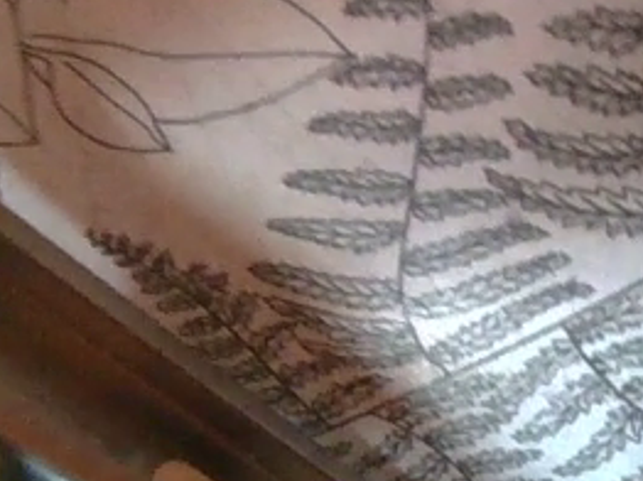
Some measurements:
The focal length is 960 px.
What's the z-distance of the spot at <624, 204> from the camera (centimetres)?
It's about 7.8 centimetres away.

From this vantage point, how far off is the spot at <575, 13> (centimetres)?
Roughly 7.0 centimetres.

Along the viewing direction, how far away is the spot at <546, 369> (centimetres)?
I'd say 8.8 centimetres.

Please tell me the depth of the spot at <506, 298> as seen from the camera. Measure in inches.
Around 3.3 inches.

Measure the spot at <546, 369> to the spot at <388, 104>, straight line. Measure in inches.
I'd say 1.2 inches.

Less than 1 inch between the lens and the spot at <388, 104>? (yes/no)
No.

